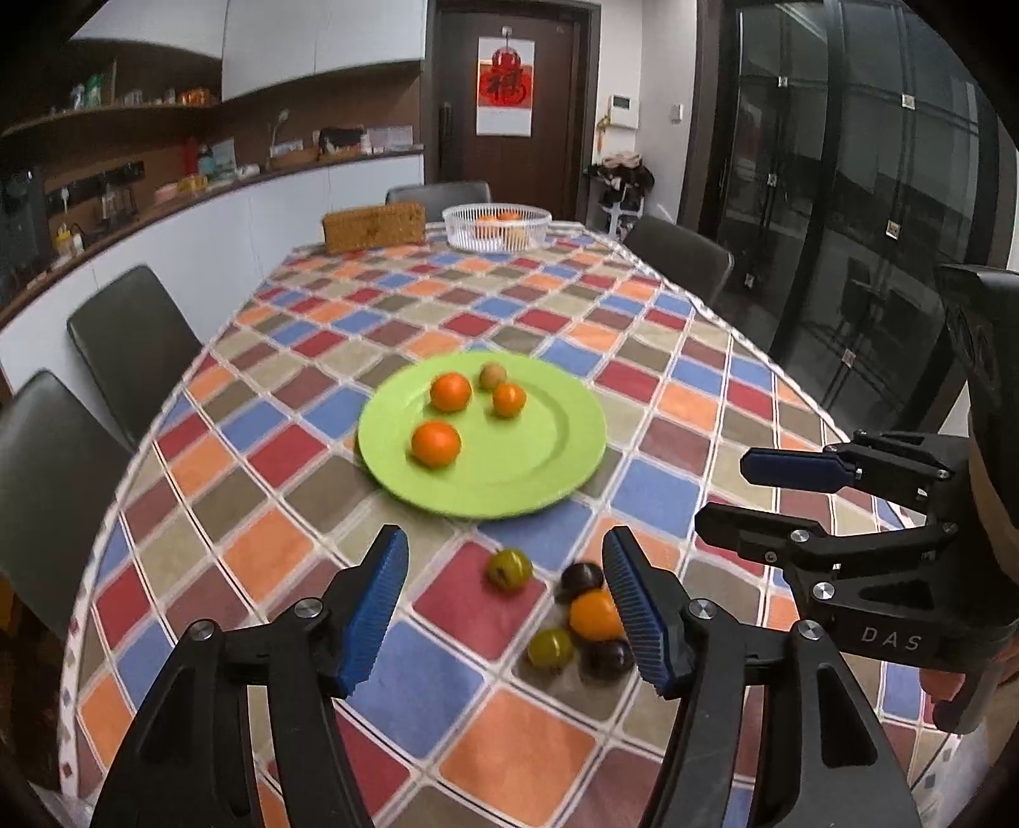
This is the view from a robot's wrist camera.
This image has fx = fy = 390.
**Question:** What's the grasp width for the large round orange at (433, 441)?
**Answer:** 40 mm

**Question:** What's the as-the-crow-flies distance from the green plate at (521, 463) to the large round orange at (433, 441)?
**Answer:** 77 mm

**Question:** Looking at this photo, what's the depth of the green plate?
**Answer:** 330 mm

